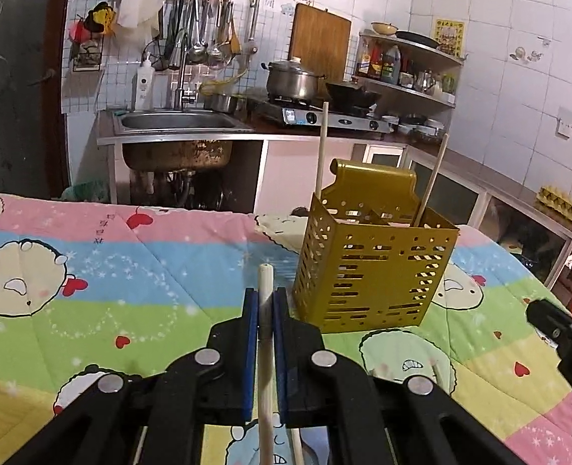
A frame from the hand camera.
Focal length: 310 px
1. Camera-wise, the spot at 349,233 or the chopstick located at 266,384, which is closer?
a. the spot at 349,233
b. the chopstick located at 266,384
b
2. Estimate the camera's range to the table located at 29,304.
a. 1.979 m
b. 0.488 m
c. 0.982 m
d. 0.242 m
d
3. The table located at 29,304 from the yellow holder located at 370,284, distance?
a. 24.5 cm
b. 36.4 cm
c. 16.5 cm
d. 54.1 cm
b
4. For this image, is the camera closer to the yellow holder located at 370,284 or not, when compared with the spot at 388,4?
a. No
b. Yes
b
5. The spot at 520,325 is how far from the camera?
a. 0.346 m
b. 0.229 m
a
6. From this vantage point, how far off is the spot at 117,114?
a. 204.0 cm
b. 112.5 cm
b
